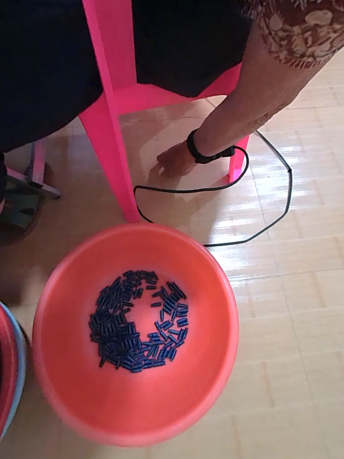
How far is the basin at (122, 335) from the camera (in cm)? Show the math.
Edges: (135, 224), (135, 445)
Real size ≈ 44.1 cm
Size in the image = 445 − 224 = 221 px
Focal length ≈ 230 px
Depth = focal length × real size ÷ size in the image = 230 × 44.1 ÷ 221 = 45.9 cm
